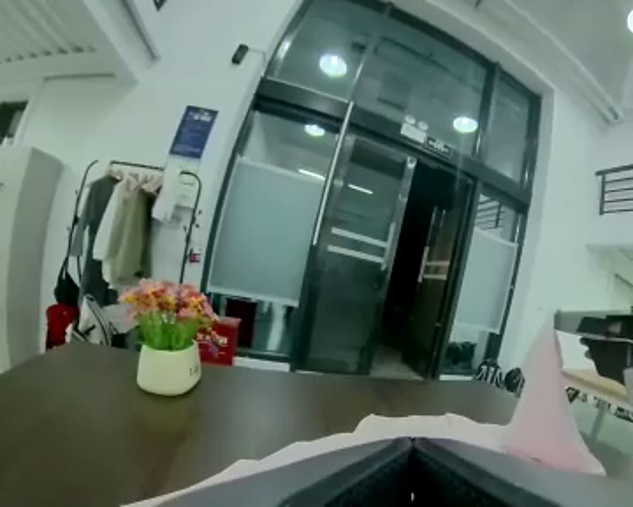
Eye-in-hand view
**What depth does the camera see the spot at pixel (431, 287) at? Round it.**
Roughly 10 feet from the viewpoint.

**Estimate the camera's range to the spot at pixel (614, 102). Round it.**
Close to 8 feet.

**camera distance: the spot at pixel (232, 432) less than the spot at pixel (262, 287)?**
yes

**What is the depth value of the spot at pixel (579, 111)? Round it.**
I'd estimate 9 feet.

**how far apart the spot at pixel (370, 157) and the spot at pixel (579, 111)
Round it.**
It comes to 12 feet.

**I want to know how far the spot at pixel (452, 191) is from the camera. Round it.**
Looks like 10 feet.

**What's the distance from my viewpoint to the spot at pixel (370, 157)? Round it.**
Close to 9 feet.

